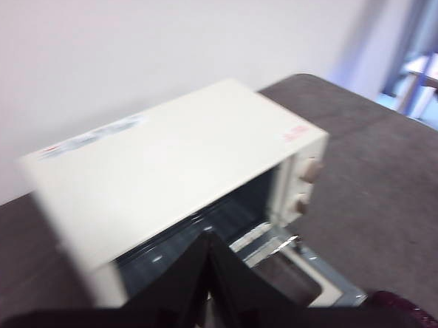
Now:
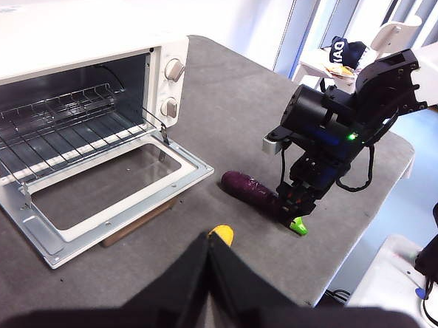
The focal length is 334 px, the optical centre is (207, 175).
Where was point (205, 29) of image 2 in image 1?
[310, 64]
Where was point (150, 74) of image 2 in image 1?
[279, 178]
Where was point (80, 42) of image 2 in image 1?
[209, 167]
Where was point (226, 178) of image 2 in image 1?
[378, 301]
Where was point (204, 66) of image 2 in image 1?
[318, 118]
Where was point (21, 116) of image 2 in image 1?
hidden
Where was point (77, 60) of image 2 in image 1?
[211, 200]
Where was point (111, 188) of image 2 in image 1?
hidden
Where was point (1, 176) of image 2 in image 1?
hidden
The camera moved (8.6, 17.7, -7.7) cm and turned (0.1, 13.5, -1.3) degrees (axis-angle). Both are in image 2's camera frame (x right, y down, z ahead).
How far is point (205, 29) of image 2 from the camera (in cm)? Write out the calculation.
Same point in image 1: (310, 64)
Lens distortion: small
With the camera's turn undone = (310, 64) rotated by (-0.1, -13.5, 1.3) degrees = (231, 71)
Disparity in y = 71 - 29 = 42 px
Pixels from centre = 71 - 175 = -104 px
Depth = (focal length * move down - pixels from centre * move ahead) / disparity = (334 * 17.7 - (-104) * (-7.7)) / 42 = (5911.8 - 800.8) / 42 = 5111 / 42 = 121.7 cm
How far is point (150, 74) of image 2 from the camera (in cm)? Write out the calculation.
Same point in image 1: (279, 178)
Lens distortion: small
With the camera's turn undone = (279, 178) rotated by (-0.1, -13.5, 1.3) degrees = (199, 179)
Disparity in y = 179 - 74 = 105 px
Pixels from centre = 179 - 175 = 4 px
Depth = (focal length * move down - pixels from centre * move ahead) / disparity = (334 * 17.7 - 4 * (-7.7)) / 105 = (5911.8 - (-30.8)) / 105 = 5942.6 / 105 = 56.6 cm
